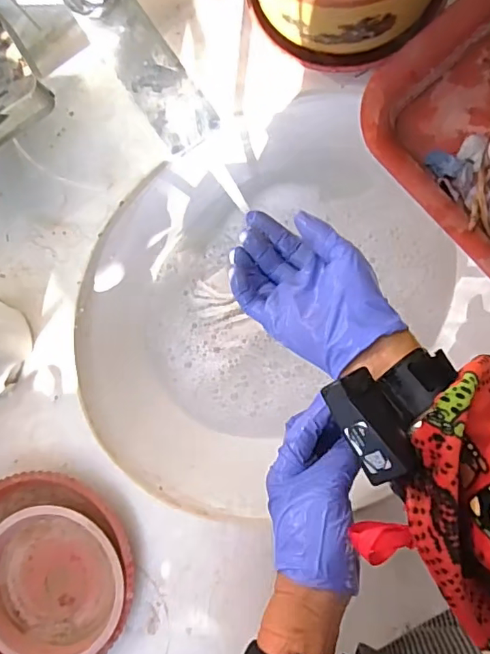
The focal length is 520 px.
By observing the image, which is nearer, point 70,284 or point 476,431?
point 476,431

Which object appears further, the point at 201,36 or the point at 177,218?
the point at 177,218

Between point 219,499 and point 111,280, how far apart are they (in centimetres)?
24.1

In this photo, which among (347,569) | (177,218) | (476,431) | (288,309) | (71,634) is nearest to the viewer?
(476,431)

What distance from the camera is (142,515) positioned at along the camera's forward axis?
1.570 ft

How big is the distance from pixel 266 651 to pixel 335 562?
6.9cm

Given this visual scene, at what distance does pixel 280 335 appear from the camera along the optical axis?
1.332ft

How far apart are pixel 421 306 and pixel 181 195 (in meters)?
0.284

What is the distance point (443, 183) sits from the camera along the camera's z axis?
17.08 inches

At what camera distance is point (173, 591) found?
0.473 m

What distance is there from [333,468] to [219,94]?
349mm

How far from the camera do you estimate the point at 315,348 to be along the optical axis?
1.253 ft

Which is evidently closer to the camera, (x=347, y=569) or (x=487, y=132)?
(x=347, y=569)

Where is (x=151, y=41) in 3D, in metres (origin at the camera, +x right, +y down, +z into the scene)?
(-0.066, -0.201, 0.362)

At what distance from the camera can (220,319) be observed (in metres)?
0.594

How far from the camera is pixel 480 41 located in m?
0.437

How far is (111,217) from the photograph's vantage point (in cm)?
50.1

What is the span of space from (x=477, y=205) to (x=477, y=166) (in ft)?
0.130

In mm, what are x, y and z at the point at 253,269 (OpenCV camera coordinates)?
(7, -49, 445)

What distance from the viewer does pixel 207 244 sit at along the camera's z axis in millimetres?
603

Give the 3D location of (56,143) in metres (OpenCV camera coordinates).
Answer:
(-0.184, -0.180, 0.511)

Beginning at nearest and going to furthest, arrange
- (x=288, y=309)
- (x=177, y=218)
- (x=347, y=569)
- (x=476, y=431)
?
(x=476, y=431) < (x=347, y=569) < (x=288, y=309) < (x=177, y=218)

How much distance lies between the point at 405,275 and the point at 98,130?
1.149 ft
